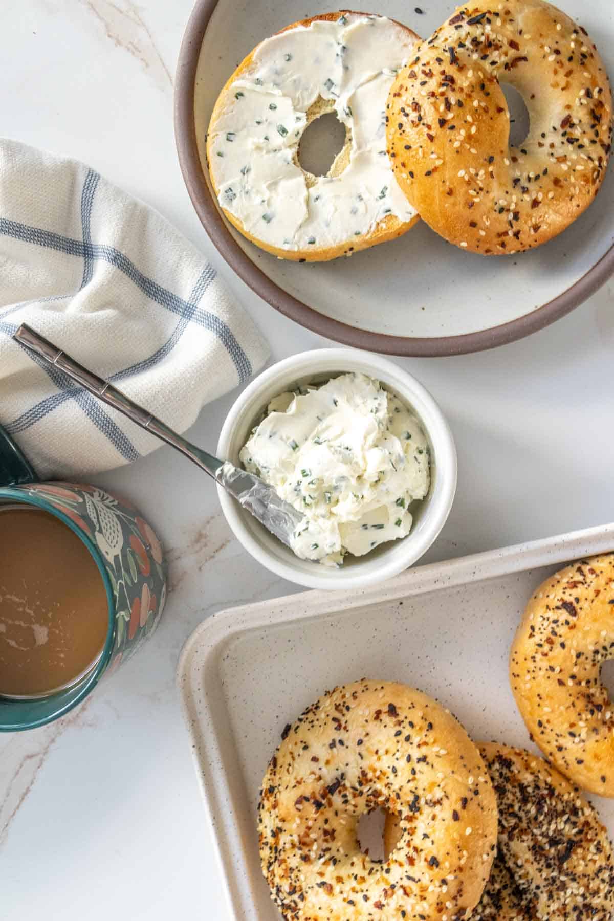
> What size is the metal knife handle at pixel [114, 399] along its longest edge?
My estimate is 97 millimeters.
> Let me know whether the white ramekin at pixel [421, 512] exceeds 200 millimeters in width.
No
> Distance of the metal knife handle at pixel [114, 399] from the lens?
Roughly 521 millimeters from the viewpoint.
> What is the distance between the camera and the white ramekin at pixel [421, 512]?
534 millimeters or so.
